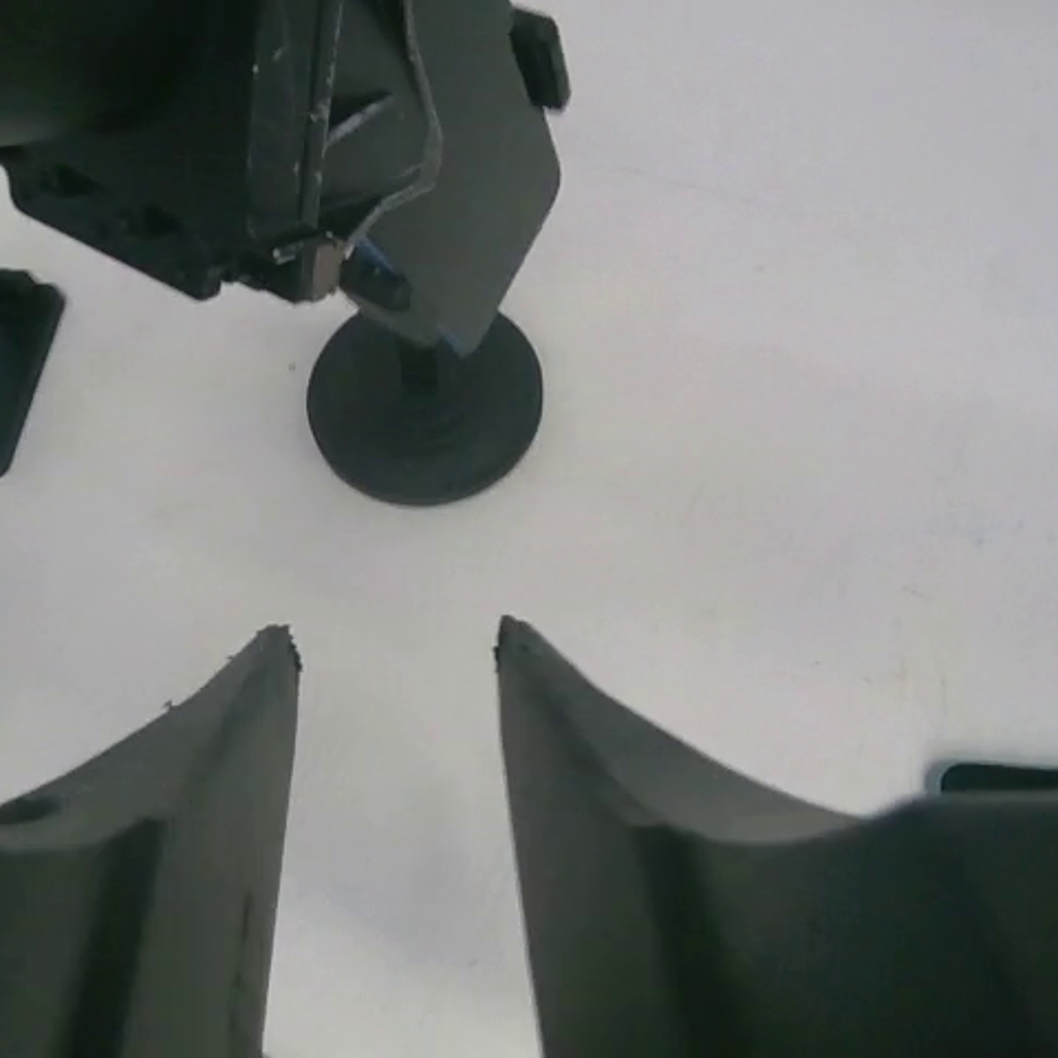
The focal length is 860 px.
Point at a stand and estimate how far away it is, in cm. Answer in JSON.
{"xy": [417, 424], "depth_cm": 38.9}
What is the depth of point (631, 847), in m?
0.075
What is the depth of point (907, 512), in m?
0.365
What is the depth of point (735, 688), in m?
0.346
